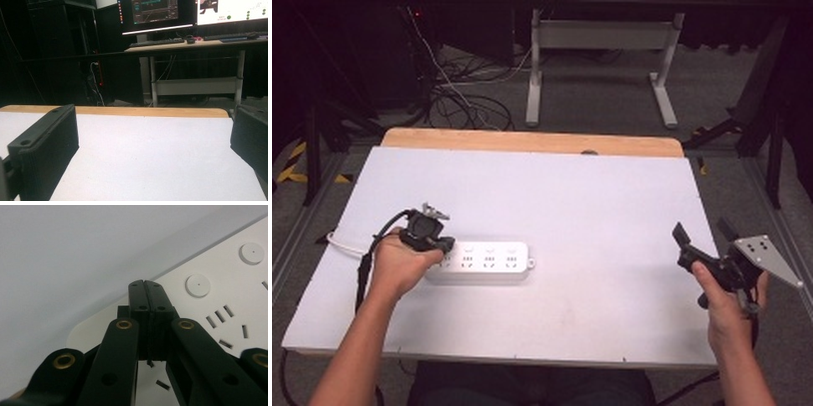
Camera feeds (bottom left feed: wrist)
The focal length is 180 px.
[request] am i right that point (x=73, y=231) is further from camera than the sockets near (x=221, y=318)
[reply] yes
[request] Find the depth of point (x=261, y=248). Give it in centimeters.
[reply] ~11.7 centimeters
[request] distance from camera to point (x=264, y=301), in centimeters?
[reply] ~10.9 centimeters
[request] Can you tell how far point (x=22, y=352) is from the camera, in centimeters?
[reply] ~13.0 centimeters
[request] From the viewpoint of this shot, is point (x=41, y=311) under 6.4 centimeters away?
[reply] no
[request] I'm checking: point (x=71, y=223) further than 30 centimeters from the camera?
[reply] no
